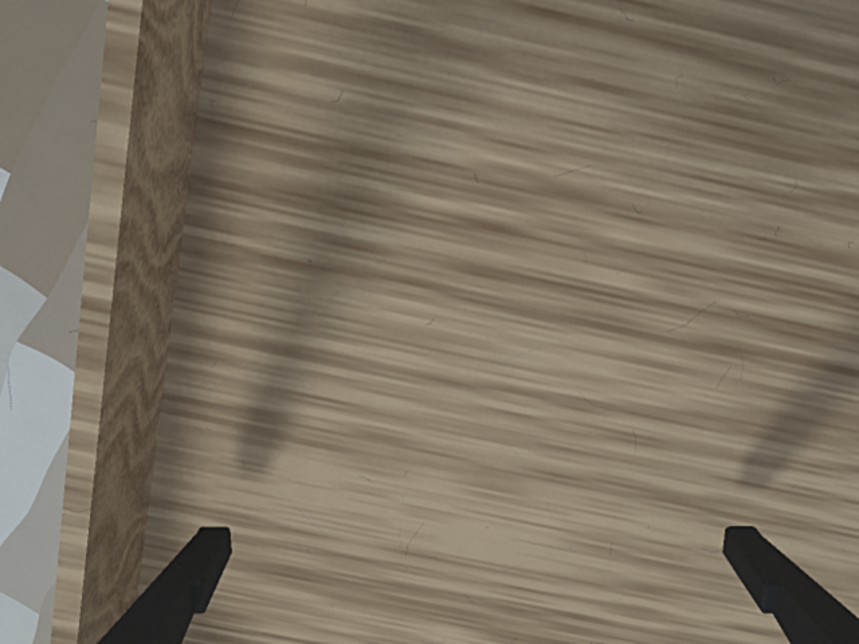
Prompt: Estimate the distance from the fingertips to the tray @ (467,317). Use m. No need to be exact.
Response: About 0.05 m straight-line.

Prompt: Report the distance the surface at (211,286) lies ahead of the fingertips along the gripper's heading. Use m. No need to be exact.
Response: Approximately 0.01 m.

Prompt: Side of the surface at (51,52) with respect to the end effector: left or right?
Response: My answer: left.

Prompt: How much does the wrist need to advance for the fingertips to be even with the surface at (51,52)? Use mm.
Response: 16 mm more.

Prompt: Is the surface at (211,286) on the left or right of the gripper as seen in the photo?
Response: Left!

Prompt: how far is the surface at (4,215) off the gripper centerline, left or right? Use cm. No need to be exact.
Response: Best guess: 10 cm to the left.

